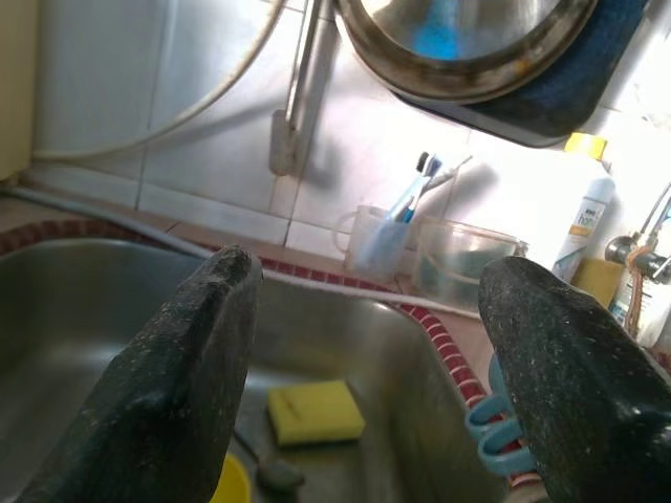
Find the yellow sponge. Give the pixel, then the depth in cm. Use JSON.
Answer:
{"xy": [315, 412], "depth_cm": 45.5}

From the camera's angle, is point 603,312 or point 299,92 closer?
point 603,312

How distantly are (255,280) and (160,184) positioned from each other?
0.476 meters

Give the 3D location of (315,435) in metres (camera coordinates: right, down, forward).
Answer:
(-0.022, 0.197, 0.438)

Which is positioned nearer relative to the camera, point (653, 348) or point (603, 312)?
point (603, 312)

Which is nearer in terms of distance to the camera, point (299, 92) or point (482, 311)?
point (482, 311)

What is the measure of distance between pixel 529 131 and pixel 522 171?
60 millimetres

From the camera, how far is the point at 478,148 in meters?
0.533

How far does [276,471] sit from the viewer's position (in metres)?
0.397

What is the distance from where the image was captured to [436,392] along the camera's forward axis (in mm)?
374

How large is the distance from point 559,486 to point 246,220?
0.499 m

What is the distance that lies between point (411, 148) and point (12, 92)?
1.428 feet

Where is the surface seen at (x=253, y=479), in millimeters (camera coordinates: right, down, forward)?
(-76, 213, 384)

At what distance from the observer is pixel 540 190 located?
1.600ft

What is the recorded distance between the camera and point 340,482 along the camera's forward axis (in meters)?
0.411

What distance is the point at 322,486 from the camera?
402mm

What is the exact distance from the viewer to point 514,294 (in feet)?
0.292

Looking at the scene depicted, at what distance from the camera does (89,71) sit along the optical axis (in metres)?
0.483
